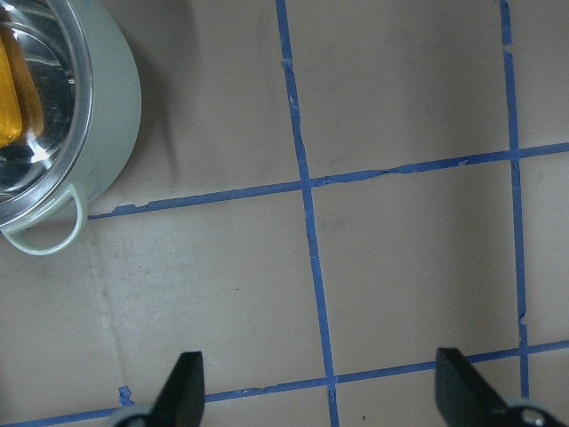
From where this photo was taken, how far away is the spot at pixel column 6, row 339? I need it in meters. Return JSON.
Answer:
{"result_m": 0.473}
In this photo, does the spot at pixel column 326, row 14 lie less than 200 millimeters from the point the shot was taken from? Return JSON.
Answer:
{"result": false}
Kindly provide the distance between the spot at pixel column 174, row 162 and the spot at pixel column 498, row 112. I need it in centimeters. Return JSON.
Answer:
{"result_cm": 36.1}
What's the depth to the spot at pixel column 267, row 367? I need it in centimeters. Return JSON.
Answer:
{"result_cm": 49.0}
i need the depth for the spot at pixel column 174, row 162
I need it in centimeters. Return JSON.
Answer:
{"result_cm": 45.0}
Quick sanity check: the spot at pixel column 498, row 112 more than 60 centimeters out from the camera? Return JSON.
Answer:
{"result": false}
